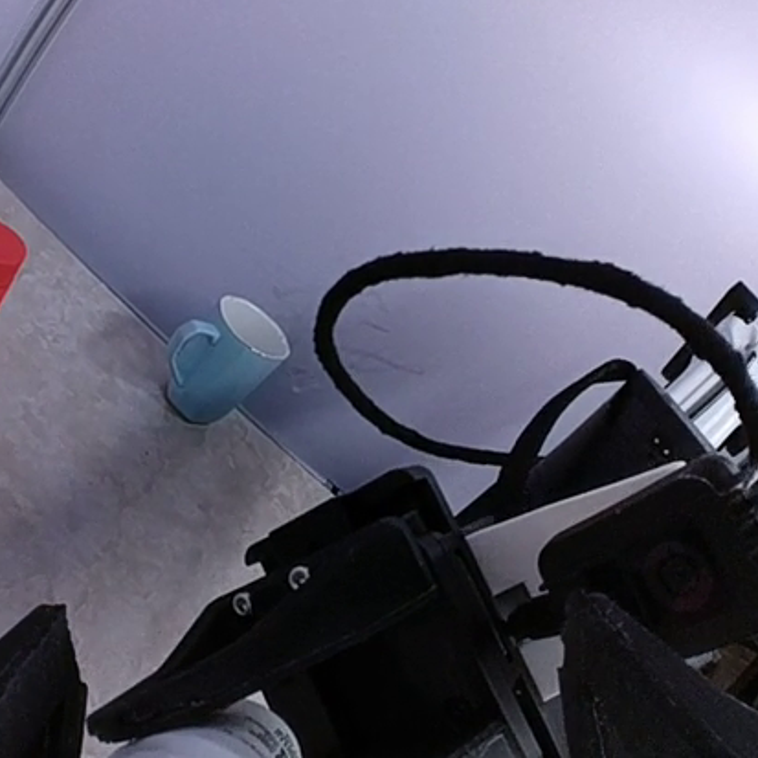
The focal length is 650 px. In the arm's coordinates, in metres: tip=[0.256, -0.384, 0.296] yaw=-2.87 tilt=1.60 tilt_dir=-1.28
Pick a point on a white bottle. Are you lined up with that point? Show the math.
White bottle: at (243, 731)
Where the gripper would land if lowered vertically: (228, 703)
Error right in the picture ≈ 0.003 m
Error up in the picture ≈ -0.005 m
Picture right, in the arm's axes = (cos(yaw), sin(yaw)) = (cos(-2.87), sin(-2.87)) = (-0.963, -0.268)
Picture up, in the arm's axes = (-sin(yaw), cos(yaw)) = (0.268, -0.963)
Move = error right × picture right + error up × picture up = 0.003 × (-0.963, -0.268) + (-0.005) × (0.268, -0.963) = (-0.004, 0.004) m
Target = tip + move = (0.256, -0.384) + (-0.004, 0.004) = (0.252, -0.380) m
Length of the move = √((-0.004)² + 0.004²) = 0.006 m
Lined up (within 0.02 m)? 0.006 < 0.02, so yes
